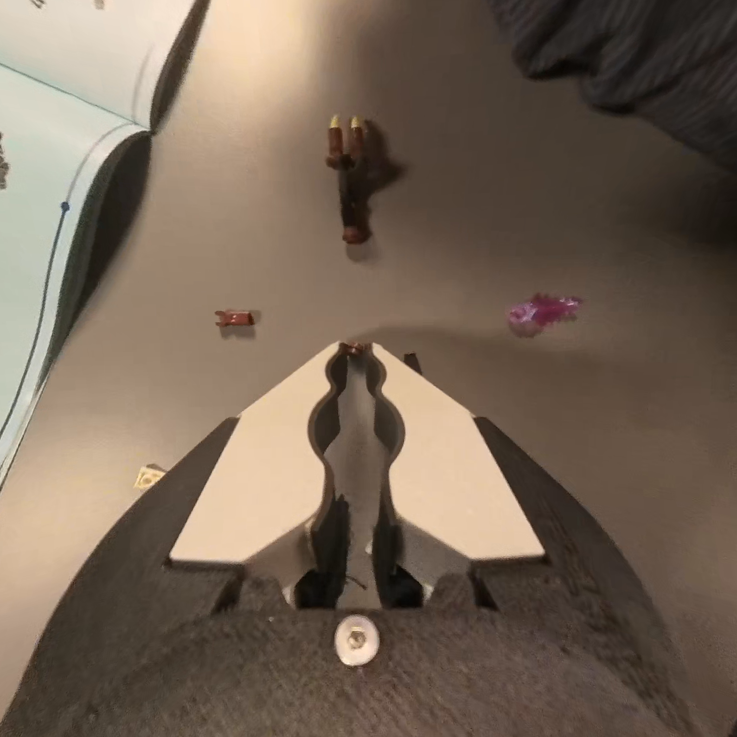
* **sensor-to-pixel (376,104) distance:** 6.2 in
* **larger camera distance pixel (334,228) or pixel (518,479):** pixel (334,228)
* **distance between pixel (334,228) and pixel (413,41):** 3.2 in
